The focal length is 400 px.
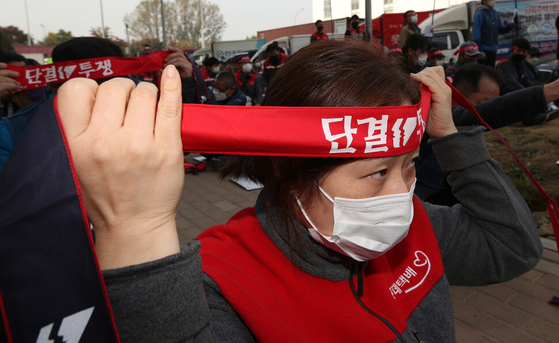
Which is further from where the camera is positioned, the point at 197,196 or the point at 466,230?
the point at 197,196

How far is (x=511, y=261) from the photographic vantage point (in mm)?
1592

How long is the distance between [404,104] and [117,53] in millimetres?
2945

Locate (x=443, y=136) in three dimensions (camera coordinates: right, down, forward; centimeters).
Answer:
(67, -14, 164)

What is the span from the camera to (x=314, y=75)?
1.21 m

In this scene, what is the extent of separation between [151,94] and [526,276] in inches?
156

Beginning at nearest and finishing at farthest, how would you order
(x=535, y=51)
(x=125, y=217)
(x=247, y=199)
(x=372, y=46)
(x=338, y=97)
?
(x=125, y=217) < (x=338, y=97) < (x=372, y=46) < (x=247, y=199) < (x=535, y=51)

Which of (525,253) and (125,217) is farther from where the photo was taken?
(525,253)

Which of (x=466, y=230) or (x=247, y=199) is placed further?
(x=247, y=199)

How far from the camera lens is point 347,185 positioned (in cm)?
123

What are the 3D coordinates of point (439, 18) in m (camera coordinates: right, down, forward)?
(6.00, -5.75, 15.09)

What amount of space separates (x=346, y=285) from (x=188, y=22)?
232ft

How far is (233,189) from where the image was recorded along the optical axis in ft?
21.5

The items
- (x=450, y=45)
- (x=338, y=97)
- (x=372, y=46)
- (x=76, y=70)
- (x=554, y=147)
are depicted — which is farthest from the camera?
(x=450, y=45)

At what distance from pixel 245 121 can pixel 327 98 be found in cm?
33

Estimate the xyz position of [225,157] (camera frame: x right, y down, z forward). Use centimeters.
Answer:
(-101, -27, 752)

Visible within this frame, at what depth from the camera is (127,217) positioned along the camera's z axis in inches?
27.2

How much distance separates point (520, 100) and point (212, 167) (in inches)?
242

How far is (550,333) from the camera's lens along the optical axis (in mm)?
2896

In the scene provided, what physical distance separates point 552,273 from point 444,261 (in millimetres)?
2729

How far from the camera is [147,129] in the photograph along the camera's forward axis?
0.70m

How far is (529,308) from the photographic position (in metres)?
3.22

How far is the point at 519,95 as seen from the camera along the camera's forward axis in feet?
9.11
